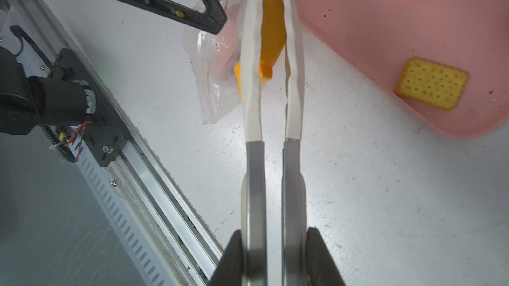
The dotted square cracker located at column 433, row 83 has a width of 0.033 meters.
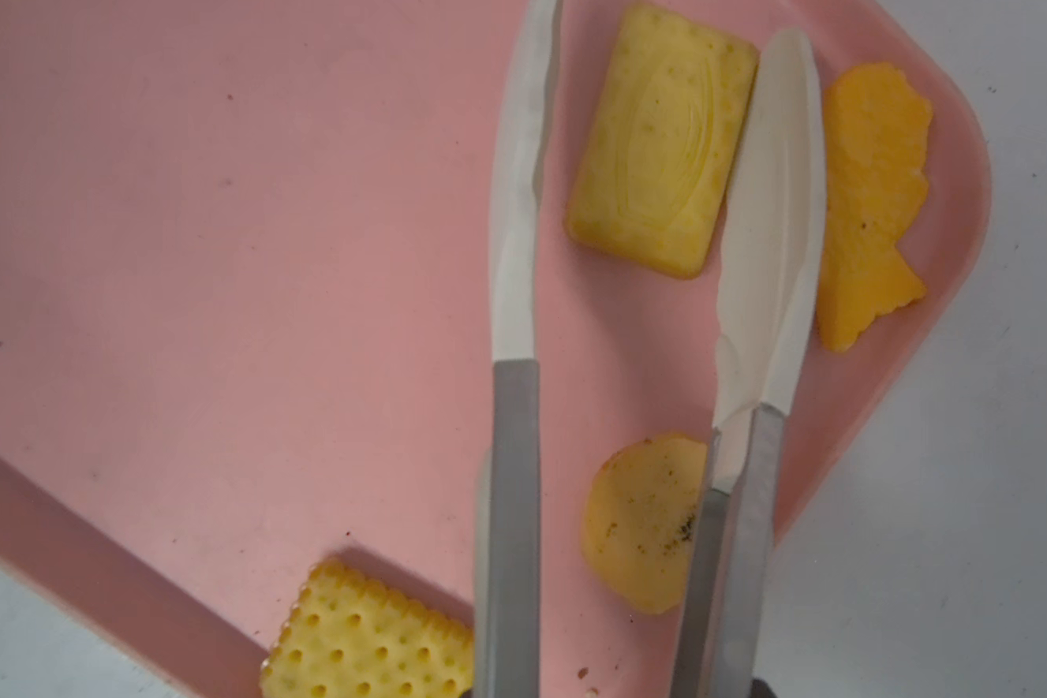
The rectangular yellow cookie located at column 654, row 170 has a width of 0.036 meters.
